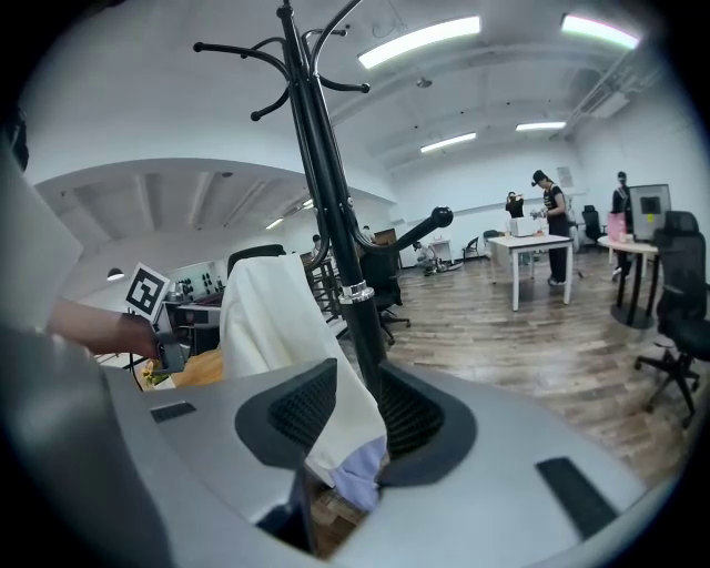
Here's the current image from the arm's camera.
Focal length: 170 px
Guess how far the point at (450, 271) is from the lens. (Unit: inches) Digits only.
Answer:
151.1
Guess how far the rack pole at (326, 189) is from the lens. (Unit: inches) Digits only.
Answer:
8.1
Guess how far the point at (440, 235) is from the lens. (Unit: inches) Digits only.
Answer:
178.4
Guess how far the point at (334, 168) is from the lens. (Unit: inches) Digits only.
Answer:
8.0
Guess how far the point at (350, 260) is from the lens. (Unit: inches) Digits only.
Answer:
8.9
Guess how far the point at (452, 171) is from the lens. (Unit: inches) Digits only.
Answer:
147.3
